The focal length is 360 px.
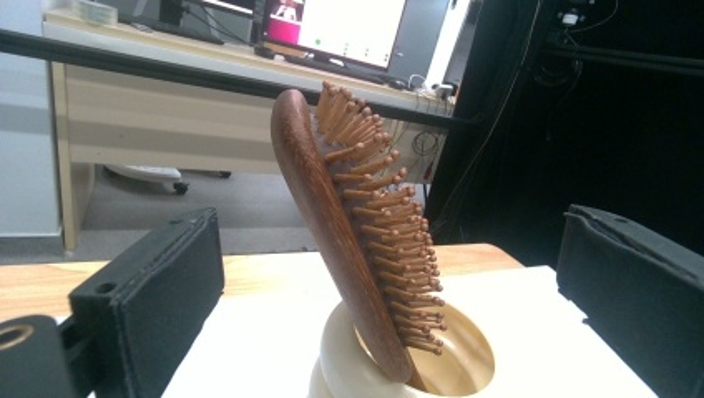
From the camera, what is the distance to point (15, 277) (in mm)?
307

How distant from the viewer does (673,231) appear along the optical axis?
40.13 inches

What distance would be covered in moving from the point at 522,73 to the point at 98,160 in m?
1.46

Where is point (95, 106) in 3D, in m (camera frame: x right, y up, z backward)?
(-0.782, 0.281, -1.086)

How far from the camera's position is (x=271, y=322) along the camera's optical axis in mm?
308

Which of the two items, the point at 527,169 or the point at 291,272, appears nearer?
the point at 291,272

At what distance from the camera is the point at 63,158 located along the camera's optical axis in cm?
109.6

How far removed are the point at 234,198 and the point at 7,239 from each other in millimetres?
888

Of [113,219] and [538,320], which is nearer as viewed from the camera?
[538,320]

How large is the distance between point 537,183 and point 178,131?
4.405ft

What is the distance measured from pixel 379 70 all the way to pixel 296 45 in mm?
418

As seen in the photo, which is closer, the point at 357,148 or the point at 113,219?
the point at 357,148

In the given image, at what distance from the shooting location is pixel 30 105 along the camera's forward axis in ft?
3.25

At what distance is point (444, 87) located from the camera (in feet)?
5.37

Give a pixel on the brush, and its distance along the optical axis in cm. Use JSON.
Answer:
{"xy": [349, 224], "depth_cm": 11.6}

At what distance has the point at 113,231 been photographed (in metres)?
1.37

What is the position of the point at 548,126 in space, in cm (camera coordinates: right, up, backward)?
(74.1, 27.4, -135.5)

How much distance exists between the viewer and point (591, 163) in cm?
122.7
